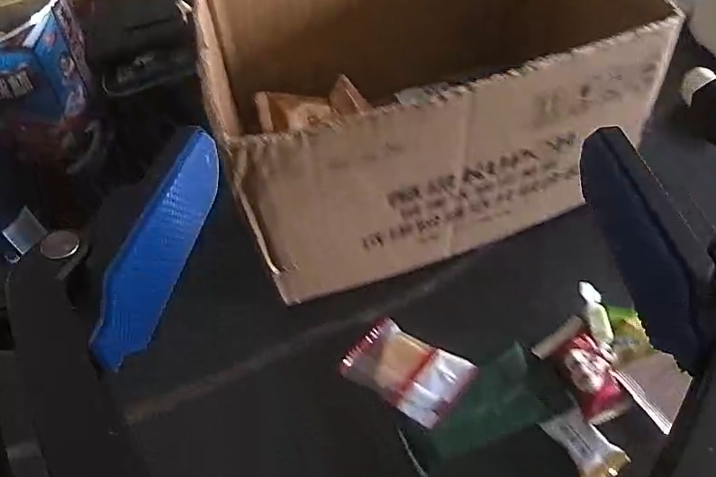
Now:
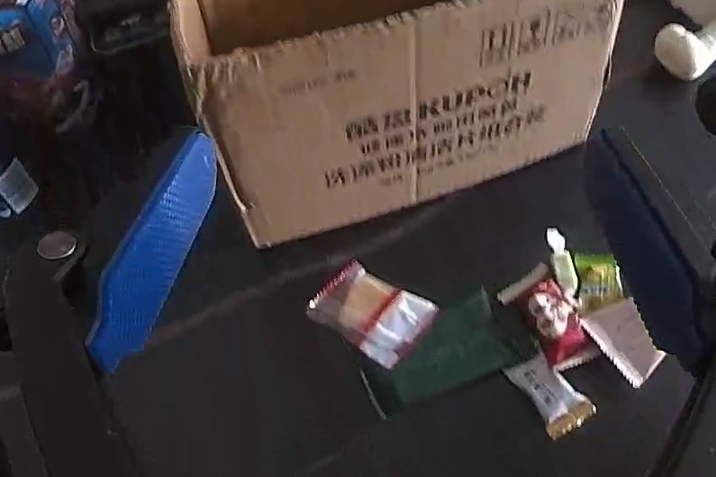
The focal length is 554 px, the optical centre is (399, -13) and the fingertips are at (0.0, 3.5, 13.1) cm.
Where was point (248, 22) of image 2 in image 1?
[272, 66]
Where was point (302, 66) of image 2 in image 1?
[351, 142]
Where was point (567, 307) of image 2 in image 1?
[603, 361]
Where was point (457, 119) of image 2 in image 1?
[499, 180]
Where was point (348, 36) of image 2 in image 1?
[401, 110]
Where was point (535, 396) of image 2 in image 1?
[570, 448]
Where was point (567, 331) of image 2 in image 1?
[603, 386]
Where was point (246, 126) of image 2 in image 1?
[286, 199]
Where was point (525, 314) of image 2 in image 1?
[560, 368]
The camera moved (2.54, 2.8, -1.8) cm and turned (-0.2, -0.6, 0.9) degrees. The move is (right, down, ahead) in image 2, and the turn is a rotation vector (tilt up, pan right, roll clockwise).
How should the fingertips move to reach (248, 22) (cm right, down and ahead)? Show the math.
Same point in image 1: (272, 66)
Lens distortion: small
Without the rotation = (272, 66) rotated by (0.2, 0.6, -0.9) degrees = (279, 66)
Disparity in y = 66 - 22 = 44 px
Pixels from centre = 66 - (-13) = 79 px
Depth = (focal length * move down - pixels from centre * move ahead) / disparity = (554 * 2.8 - 79 * (-1.8)) / 44 = (1551.2 - (-142.2)) / 44 = 1693.4 / 44 = 38.5 cm
Right of the camera: about -10.8 cm
Down from the camera: about 2.4 cm
From the fingertips = (right, down, depth) - fingertips = (-10.8, 2.4, 38.5) - (0.0, 3.5, 13.1) = (-10.8, -1.1, 25.4) cm
If I closed now, would that point be between the fingertips? no
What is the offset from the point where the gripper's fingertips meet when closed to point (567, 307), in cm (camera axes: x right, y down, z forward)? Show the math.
Same point in image 1: (603, 361)
Lens distortion: too large to triangulate
Depth by eye: about 25.2 cm
Right of the camera: about 9.1 cm
Down from the camera: about 17.2 cm
From the fingertips = (right, down, depth) - fingertips = (9.1, 17.2, 25.2) - (0.0, 3.5, 13.1) = (9.1, 13.7, 12.1) cm
If I closed now, would that point be between the fingertips? no
